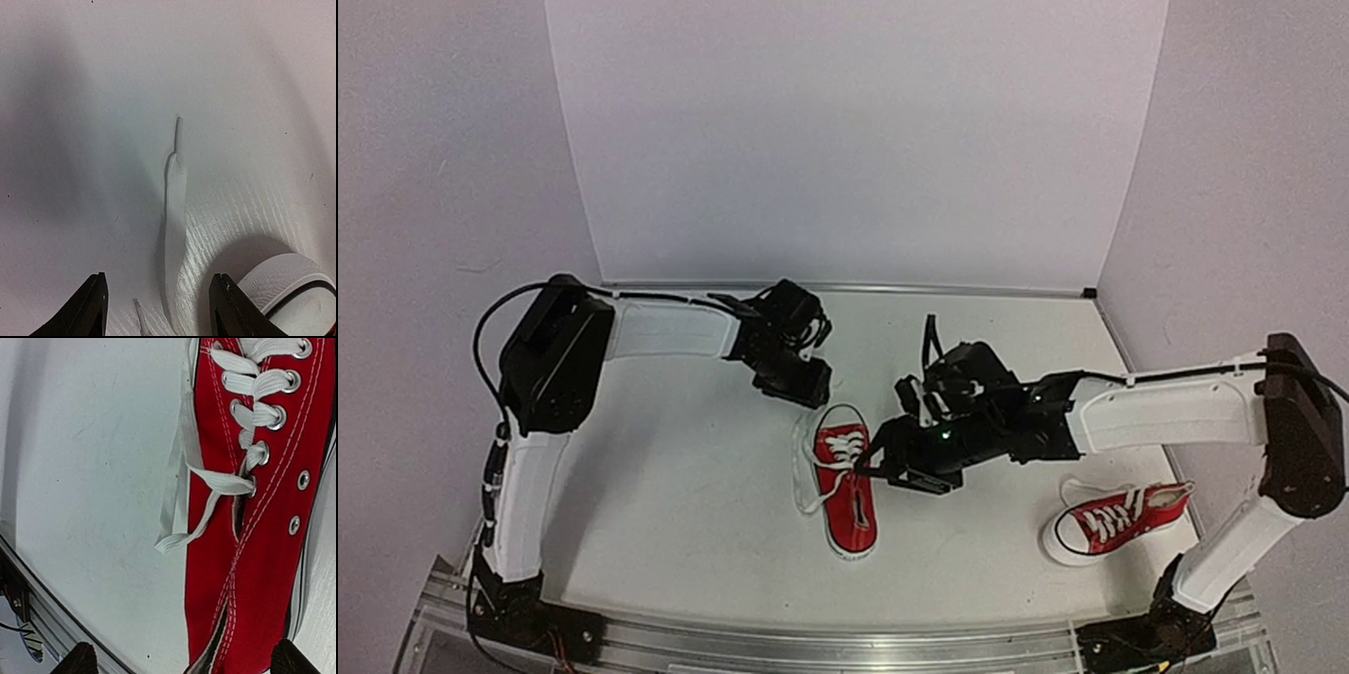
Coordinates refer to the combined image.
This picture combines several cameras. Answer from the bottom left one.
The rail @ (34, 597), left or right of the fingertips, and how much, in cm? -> left by 20.9
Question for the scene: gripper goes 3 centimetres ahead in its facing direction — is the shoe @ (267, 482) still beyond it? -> Yes
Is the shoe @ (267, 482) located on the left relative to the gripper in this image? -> No
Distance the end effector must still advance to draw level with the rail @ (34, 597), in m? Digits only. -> 0.235
